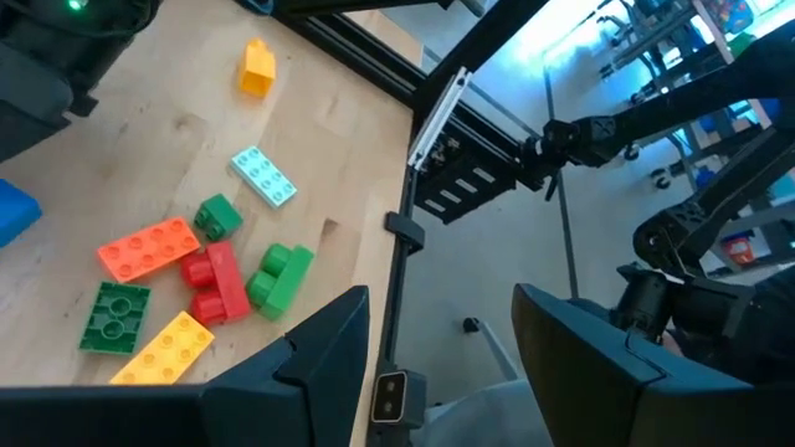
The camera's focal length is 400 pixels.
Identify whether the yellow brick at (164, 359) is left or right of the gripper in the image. left
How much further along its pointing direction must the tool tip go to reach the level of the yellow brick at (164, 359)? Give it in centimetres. 13.6
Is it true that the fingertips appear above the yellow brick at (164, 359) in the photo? yes
